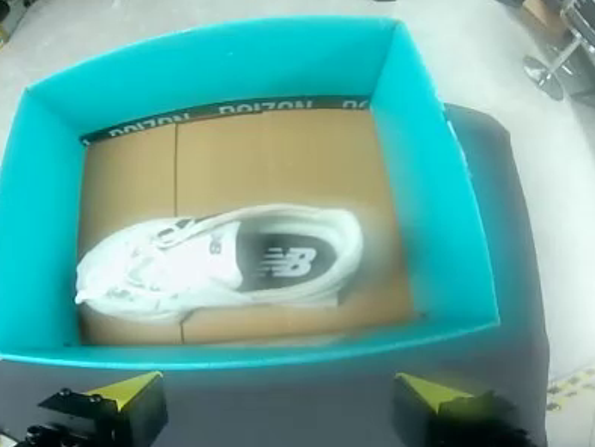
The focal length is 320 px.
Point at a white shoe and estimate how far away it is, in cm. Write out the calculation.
Location: (160, 271)
Edge pixels: (212, 216), (223, 306)
Apparent size = √((223 - 212)² + (306 - 216)²) = 91 px
Actual size ≈ 7.2 cm
Distance from the camera = focal length × actual size / apparent size = 320 × 7.2 / 91 = 25.3 cm
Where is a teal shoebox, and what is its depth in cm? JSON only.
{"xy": [163, 79], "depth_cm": 28.2}
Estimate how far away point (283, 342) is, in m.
0.321
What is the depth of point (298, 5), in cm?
134.1
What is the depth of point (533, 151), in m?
1.183
